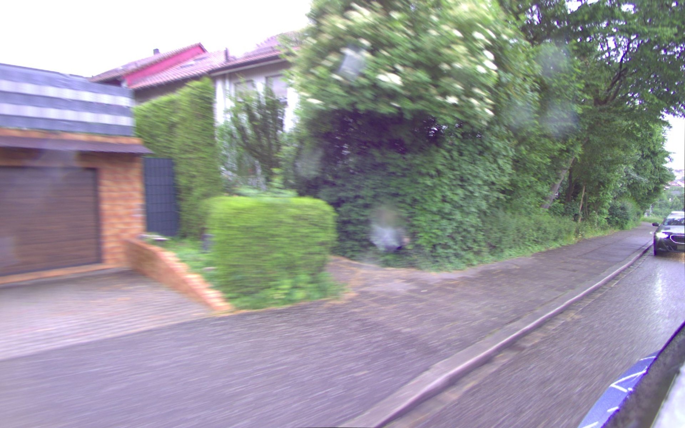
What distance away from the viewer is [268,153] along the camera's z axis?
32.7 feet

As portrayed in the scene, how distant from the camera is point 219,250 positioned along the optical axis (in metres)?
4.51

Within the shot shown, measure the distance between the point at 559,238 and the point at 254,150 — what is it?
11232 mm

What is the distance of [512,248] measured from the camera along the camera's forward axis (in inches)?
384

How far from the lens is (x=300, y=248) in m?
4.95

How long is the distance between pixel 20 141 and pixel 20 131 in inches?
19.5

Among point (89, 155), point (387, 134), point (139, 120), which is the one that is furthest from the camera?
point (139, 120)

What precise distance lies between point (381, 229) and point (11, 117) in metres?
7.20

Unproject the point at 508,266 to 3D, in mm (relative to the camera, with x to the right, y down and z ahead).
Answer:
(3785, 1213, 7875)

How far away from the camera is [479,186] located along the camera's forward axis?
23.6 feet

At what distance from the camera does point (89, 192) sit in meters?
7.47

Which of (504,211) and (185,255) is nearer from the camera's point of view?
(185,255)

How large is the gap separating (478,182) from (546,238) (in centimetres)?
617

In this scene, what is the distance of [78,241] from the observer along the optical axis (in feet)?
24.3

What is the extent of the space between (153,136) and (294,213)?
6.06 meters

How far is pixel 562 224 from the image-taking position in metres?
12.5

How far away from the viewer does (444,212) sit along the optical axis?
736 cm

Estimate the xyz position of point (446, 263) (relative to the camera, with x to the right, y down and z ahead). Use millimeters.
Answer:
(2234, 1070, 7306)

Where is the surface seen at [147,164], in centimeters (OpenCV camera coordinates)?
(-426, -98, 793)

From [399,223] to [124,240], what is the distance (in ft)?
19.4

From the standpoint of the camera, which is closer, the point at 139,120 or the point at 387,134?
the point at 387,134

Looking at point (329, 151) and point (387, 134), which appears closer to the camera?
point (387, 134)

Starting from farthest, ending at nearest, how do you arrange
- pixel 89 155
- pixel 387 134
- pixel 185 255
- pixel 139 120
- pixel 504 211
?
pixel 504 211 > pixel 139 120 > pixel 89 155 > pixel 387 134 > pixel 185 255
